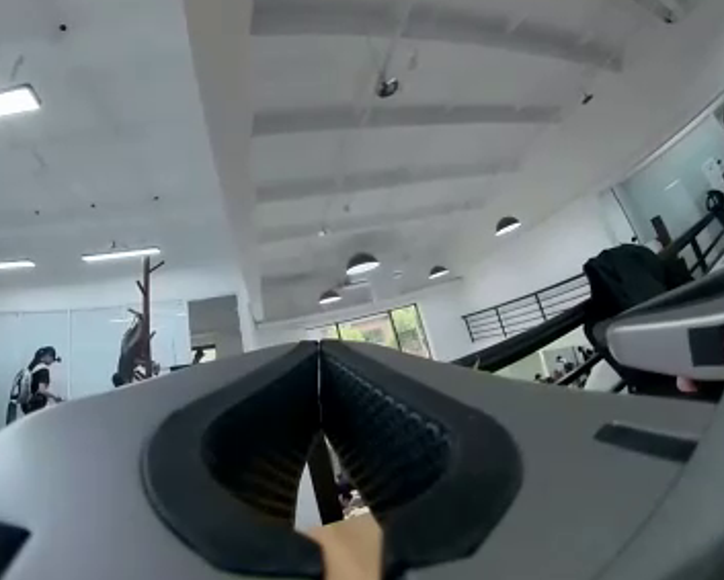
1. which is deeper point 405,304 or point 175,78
point 405,304
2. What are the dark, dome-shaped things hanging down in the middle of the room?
They are pendant lamps.
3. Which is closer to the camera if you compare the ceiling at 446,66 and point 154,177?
ceiling at 446,66
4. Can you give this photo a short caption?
A gripper's view looking up into a bright, white room with a high ceiling.
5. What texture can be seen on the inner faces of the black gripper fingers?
They have a ridged, grid-like texture.
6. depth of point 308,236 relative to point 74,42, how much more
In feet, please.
15.4
